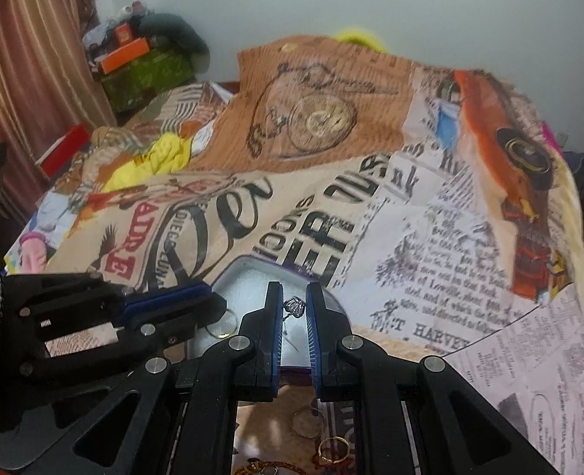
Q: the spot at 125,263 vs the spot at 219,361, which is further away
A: the spot at 125,263
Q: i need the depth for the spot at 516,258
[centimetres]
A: 18.2 centimetres
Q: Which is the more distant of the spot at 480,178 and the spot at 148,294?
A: the spot at 480,178
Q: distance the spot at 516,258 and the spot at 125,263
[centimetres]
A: 38.4 centimetres
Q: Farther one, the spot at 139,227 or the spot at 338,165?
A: the spot at 338,165
